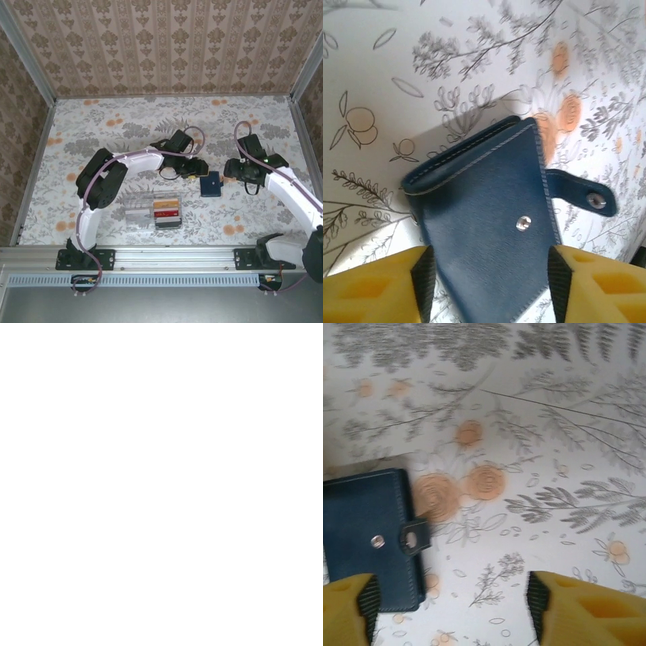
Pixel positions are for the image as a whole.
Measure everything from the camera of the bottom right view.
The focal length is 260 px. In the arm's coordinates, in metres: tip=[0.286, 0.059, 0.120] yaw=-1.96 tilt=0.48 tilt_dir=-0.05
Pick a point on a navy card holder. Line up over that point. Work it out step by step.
Navy card holder: at (367, 532)
Going straight down, the gripper lands at: (475, 532)
Gap right in the image ~ -0.080 m
Gap up in the image ~ 0.002 m
Image right, in the arm's axes = (cos(yaw), sin(yaw)) = (cos(-1.96), sin(-1.96)) = (-0.379, -0.925)
Image up, in the arm's axes = (-sin(yaw), cos(yaw)) = (0.925, -0.379)
Move = gap right * image right + gap up * image up = -0.080 * (-0.379, -0.925) + 0.002 * (0.925, -0.379) = (0.032, 0.073) m
New position = tip + move = (0.286, 0.059) + (0.032, 0.073) = (0.318, 0.132) m
Distance to move = sqrt(0.032**2 + 0.073**2) = 0.080 m
Lined up before the move (within 0.02 m)? 0.080 >= 0.02, so no
